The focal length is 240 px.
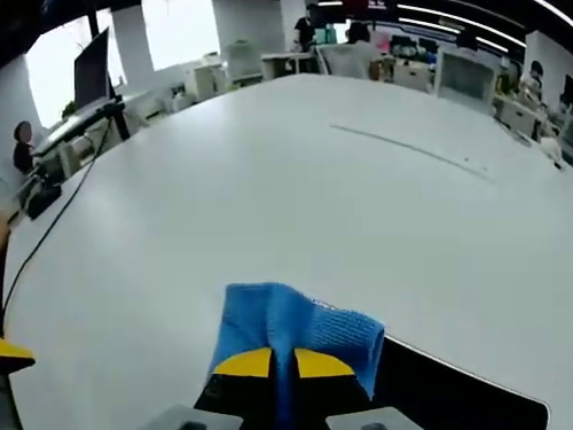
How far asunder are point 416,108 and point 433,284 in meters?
0.541

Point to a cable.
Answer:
[63,208]

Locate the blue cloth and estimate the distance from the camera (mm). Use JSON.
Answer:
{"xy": [292, 319], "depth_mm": 112}

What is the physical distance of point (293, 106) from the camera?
0.504 meters

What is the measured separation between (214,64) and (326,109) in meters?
3.992

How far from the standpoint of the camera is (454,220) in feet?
0.659

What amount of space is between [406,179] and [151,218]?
289mm

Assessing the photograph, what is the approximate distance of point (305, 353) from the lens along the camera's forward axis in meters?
0.095

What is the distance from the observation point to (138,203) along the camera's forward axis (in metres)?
0.260

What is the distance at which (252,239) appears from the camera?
199 mm

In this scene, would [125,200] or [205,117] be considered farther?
[205,117]

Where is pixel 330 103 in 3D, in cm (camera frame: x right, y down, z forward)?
(10.2, -25.7, 50.8)

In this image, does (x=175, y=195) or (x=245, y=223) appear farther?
(x=175, y=195)

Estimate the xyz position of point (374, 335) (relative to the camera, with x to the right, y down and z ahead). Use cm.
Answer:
(4.0, 5.3, 9.3)

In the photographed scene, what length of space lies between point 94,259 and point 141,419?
0.571ft

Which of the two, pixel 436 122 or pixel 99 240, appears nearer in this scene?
pixel 99 240

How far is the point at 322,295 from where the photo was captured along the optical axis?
0.507ft

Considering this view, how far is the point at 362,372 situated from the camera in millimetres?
93

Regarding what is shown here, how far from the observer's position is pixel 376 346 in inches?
3.72

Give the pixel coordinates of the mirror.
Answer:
(464, 408)
